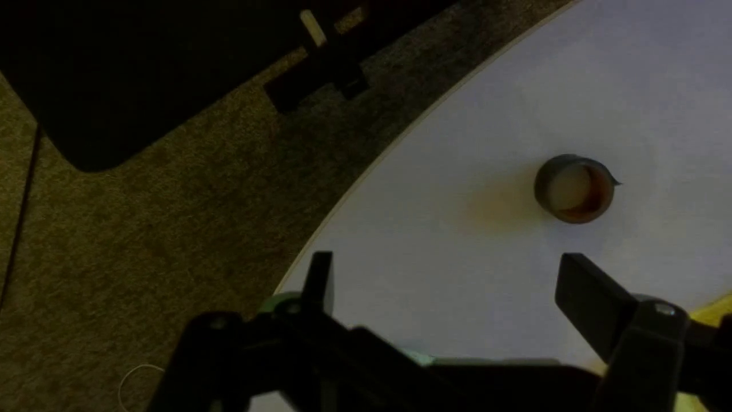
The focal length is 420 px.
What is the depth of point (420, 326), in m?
0.356
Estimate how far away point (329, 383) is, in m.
0.094
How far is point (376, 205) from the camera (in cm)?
33.4
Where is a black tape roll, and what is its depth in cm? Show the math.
Pixel: (583, 213)
Edge pixels: (560, 219), (587, 158)
Size in pixels = sqrt((587 - 560)^2 + (219 - 158)^2) = 67 px
Actual size: about 4.8 cm
Distance = focal length * actual size / size in pixels = 420 * 4.8 / 67 = 30.1 cm
